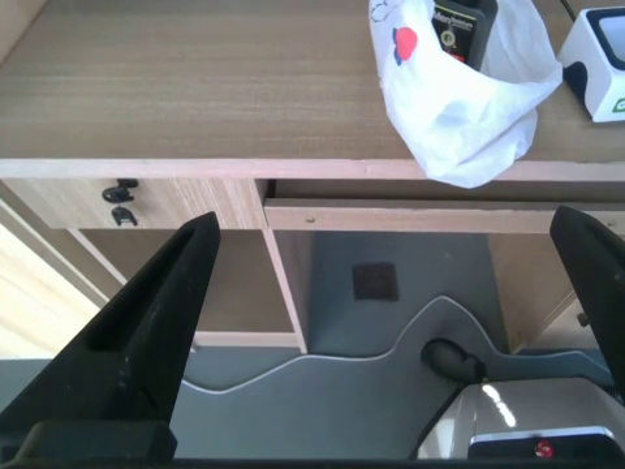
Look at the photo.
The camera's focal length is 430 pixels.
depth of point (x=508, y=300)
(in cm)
100.2 centimetres
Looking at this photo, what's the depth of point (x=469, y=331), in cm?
103.1 centimetres
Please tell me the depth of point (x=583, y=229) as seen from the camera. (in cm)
11.0 centimetres
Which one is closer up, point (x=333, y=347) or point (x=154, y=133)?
Point (x=154, y=133)
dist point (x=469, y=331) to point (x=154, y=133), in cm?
86.7 centimetres
